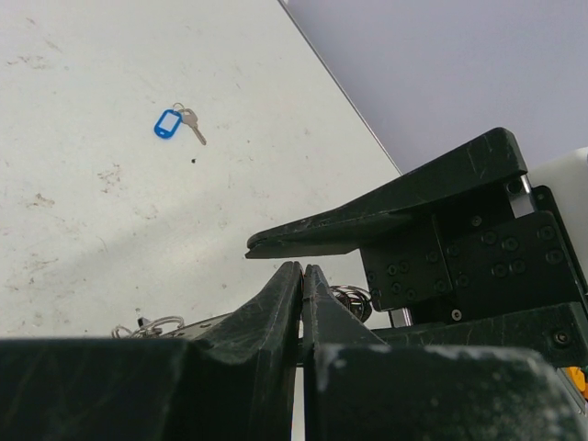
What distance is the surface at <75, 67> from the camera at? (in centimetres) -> 44.5 cm
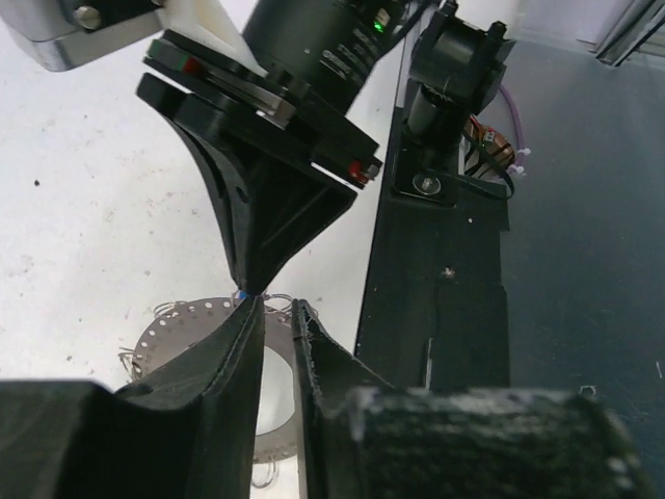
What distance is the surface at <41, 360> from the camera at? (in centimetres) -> 33.3 cm
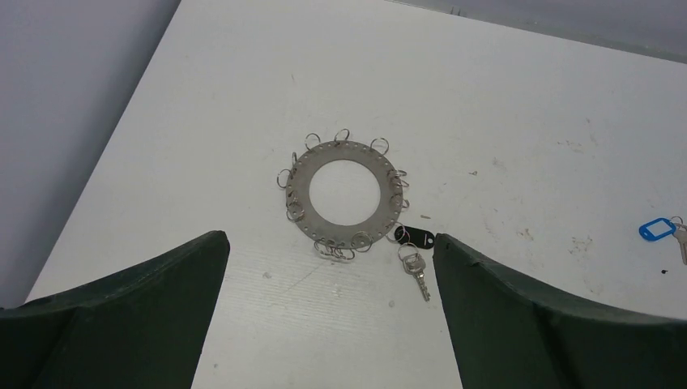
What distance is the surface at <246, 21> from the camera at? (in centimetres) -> 51.6 cm
